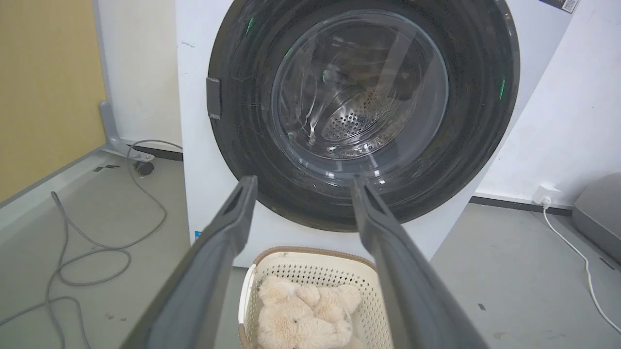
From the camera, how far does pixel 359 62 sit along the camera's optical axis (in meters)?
0.420

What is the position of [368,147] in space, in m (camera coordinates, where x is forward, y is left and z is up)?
(0.516, -0.128, 0.046)

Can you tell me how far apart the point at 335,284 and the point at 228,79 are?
52.4 cm

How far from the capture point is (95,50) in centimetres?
81.9

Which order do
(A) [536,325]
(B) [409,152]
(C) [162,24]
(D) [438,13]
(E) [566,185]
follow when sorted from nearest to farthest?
(D) [438,13], (B) [409,152], (A) [536,325], (C) [162,24], (E) [566,185]

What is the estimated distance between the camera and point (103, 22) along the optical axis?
0.806 m

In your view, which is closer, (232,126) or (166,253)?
(232,126)

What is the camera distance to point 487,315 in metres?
0.666

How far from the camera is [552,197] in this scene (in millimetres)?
1146

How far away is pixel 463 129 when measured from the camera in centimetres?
42.0

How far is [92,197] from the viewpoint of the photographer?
2.646ft

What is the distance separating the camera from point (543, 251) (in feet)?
3.131

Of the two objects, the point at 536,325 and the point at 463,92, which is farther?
the point at 536,325

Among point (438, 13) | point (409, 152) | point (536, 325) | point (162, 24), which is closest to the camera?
point (438, 13)

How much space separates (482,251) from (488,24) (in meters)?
0.884

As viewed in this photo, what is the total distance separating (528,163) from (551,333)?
0.744 metres

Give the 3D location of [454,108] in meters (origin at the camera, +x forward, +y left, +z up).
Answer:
(0.420, -0.259, 0.108)

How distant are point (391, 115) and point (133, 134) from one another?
1092mm

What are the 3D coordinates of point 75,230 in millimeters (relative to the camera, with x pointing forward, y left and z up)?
(677, 699, -184)

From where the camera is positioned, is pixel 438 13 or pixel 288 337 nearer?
pixel 438 13

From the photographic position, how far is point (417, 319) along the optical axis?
0.049 meters

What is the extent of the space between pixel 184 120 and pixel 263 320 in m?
0.393

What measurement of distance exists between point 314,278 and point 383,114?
0.418 meters
